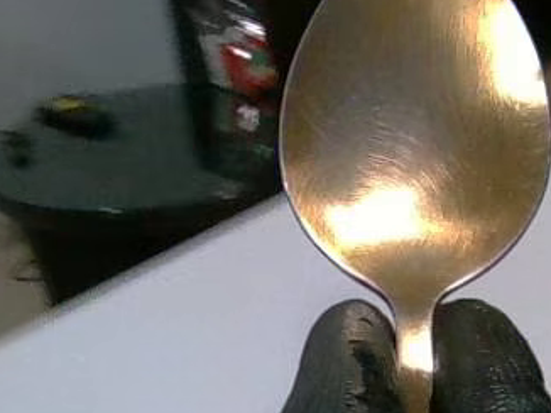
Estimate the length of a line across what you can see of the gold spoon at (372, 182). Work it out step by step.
Real size ≈ 4.2 cm
Opposite edges: (279, 144), (516, 241)
Size in pixels = sqrt((516 - 279)^2 + (241 - 144)^2) = 256 px
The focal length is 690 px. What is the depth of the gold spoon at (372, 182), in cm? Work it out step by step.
Distance from the camera = focal length * real size / size in pixels = 690 * 4.2 / 256 = 11.3 cm
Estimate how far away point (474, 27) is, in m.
0.113
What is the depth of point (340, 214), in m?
0.112
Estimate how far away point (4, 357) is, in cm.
37.2
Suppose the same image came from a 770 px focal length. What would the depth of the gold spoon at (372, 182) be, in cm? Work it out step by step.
Distance from the camera = focal length * real size / size in pixels = 770 * 4.2 / 256 = 12.6 cm
